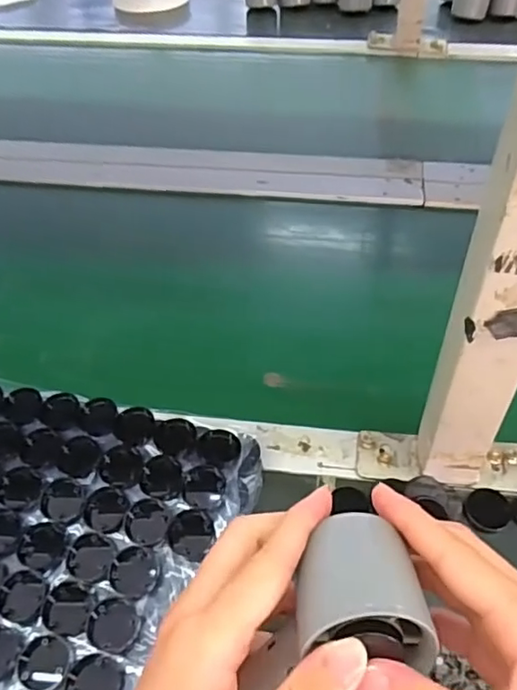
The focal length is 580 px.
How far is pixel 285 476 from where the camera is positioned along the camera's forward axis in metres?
0.421

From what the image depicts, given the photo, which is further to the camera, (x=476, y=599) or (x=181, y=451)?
(x=181, y=451)

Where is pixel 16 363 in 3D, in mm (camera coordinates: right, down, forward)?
(-209, 17, 512)

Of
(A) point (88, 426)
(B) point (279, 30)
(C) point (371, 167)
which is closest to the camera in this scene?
(A) point (88, 426)

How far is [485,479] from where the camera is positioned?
0.408m

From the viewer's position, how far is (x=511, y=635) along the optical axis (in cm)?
22.7

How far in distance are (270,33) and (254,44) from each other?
50 millimetres

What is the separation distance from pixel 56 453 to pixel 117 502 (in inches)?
2.51

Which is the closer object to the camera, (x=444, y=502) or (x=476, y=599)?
(x=476, y=599)

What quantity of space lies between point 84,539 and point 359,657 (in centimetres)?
21.7

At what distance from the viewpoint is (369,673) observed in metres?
0.234

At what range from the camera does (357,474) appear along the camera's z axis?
0.419 m

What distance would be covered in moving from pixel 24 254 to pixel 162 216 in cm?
15.5

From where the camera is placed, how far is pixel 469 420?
0.349 metres

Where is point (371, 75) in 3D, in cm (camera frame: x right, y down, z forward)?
(17.1, -40.6, 88.6)

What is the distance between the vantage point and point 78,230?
0.667m

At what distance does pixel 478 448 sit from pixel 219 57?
859 millimetres

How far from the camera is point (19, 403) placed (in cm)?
45.0

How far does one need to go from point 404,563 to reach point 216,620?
3.44 inches

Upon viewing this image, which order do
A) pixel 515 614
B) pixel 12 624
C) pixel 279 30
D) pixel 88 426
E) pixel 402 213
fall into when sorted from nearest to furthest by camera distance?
pixel 515 614
pixel 12 624
pixel 88 426
pixel 402 213
pixel 279 30

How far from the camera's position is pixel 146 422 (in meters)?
0.424

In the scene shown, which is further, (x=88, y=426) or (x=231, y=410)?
(x=231, y=410)

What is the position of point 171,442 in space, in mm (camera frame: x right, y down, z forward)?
(-61, 69, 415)
